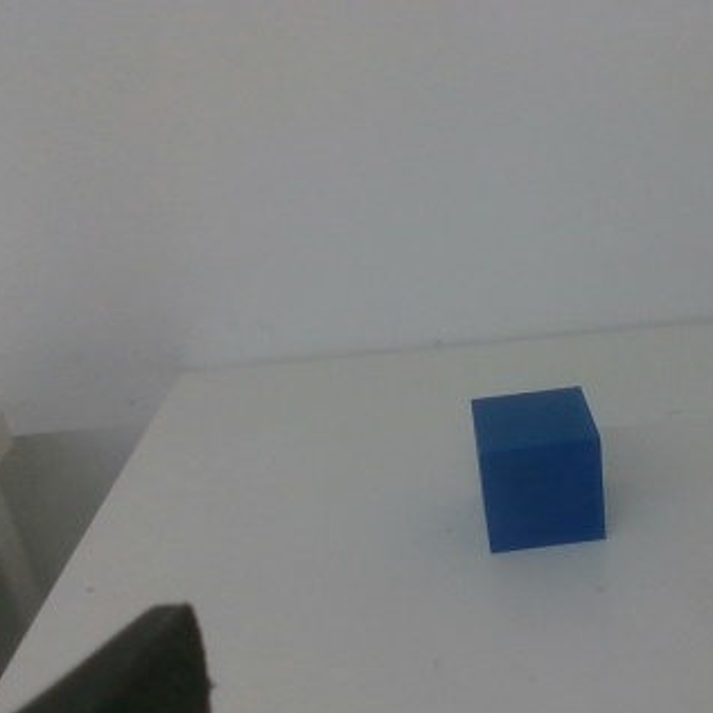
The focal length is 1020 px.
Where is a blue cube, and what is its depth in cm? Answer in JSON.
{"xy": [540, 443], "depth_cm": 41.3}
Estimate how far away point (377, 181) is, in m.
0.596
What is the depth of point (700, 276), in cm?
63.0
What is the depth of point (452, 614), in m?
0.411
